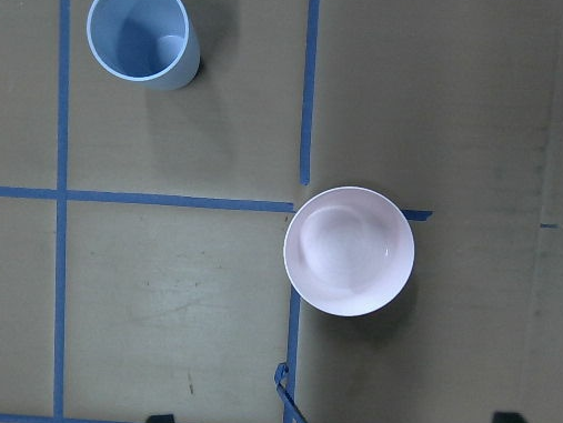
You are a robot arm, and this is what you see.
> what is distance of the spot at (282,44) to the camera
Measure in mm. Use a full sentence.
The image puts the spot at (282,44) at a depth of 501 mm.
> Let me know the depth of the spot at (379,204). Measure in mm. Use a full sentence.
The z-distance from the camera to the spot at (379,204) is 475 mm.
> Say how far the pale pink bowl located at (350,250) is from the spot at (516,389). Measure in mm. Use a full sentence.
Between the pale pink bowl located at (350,250) and the spot at (516,389), the distance is 225 mm.
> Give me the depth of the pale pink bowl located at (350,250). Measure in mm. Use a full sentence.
From the viewpoint of this photo, the pale pink bowl located at (350,250) is 508 mm away.
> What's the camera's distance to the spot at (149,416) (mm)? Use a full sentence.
The camera sees the spot at (149,416) at a depth of 532 mm.
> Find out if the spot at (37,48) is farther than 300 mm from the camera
yes
